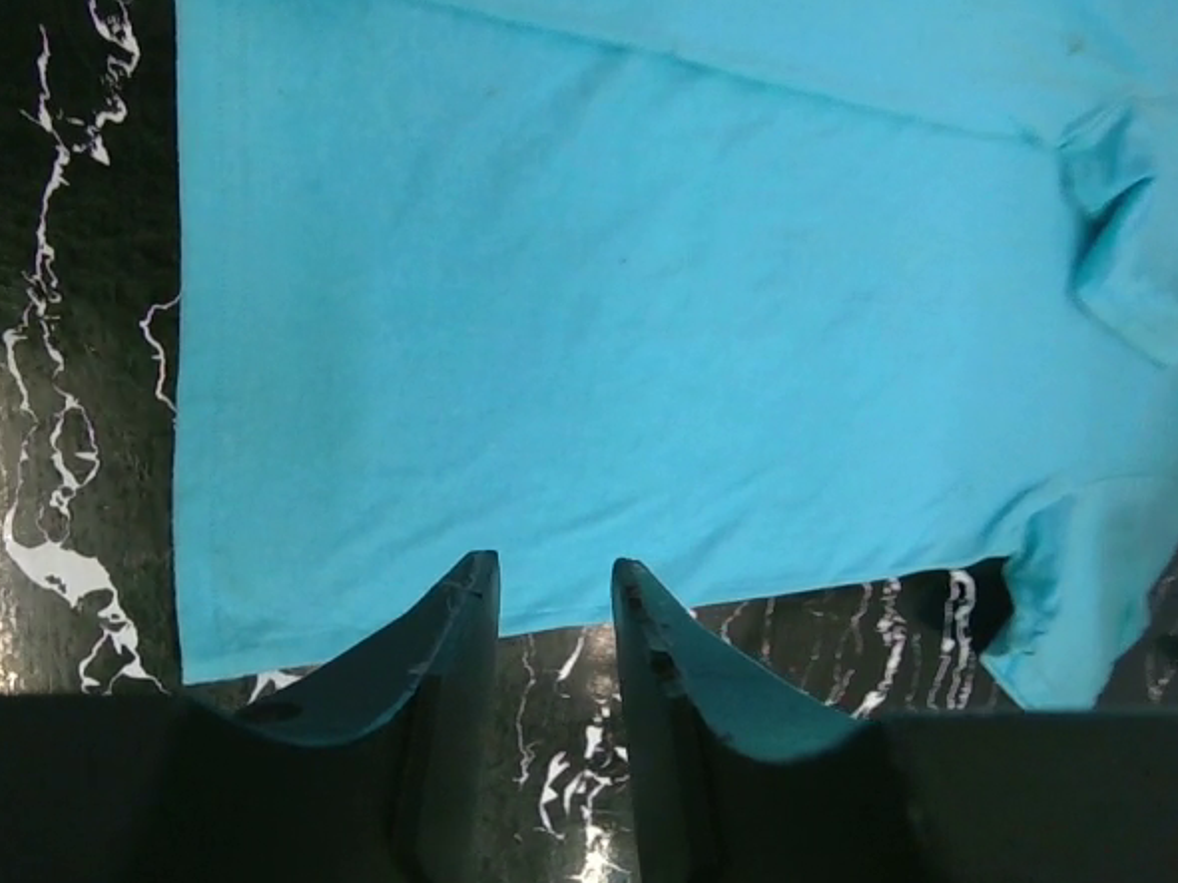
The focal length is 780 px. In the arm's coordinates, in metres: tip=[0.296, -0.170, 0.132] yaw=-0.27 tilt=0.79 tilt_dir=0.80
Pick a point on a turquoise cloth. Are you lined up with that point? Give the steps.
Turquoise cloth: pixel (750, 292)
Spot straight below the gripper: (393, 468)
Error right in the picture ≈ 0.144 m
Error up in the picture ≈ 0.062 m
Picture right, in the arm's axes = (cos(yaw), sin(yaw)) = (cos(-0.27), sin(-0.27)) = (0.964, -0.267)
Picture up, in the arm's axes = (-sin(yaw), cos(yaw)) = (0.267, 0.964)
Move = error right × picture right + error up × picture up = 0.144 × (0.964, -0.267) + 0.062 × (0.267, 0.964) = (0.155, 0.021) m
Target = tip + move = (0.296, -0.170) + (0.155, 0.021) = (0.451, -0.149) m
Distance to move = √(0.155² + 0.021²) = 0.156 m
Lined up (within 0.02 m)? 0.156 ≥ 0.02, so no
